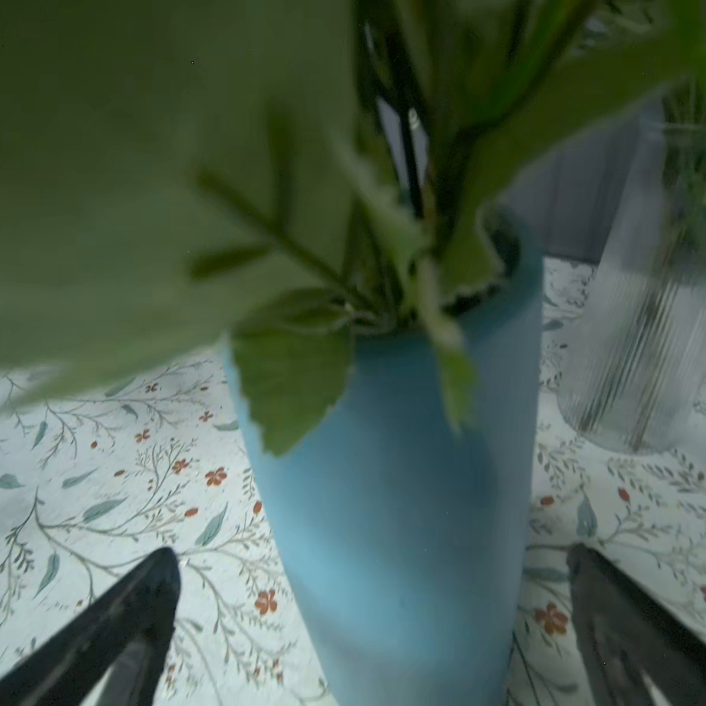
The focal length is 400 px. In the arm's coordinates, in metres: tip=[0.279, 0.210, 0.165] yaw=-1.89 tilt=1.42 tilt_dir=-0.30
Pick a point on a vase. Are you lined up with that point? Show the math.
Vase: at (700, 182)
Where the gripper would land, going straight down: (395, 664)
Gap right in the picture: about 0.163 m
Gap up in the picture: about 0.160 m
Picture right, in the arm's axes = (cos(yaw), sin(yaw)) = (cos(-1.89), sin(-1.89)) = (-0.314, -0.949)
Picture up, in the arm's axes = (-sin(yaw), cos(yaw)) = (0.949, -0.314)
Move = gap right * picture right + gap up * picture up = 0.163 * (-0.314, -0.949) + 0.160 * (0.949, -0.314) = (0.101, -0.205) m
Goal = tip + move = (0.279, 0.210) + (0.101, -0.205) = (0.380, 0.005) m
Distance to move = sqrt(0.101^2 + (-0.205)^2) = 0.229 m
Lined up (within 0.02 m)? 0.229 >= 0.02, so no
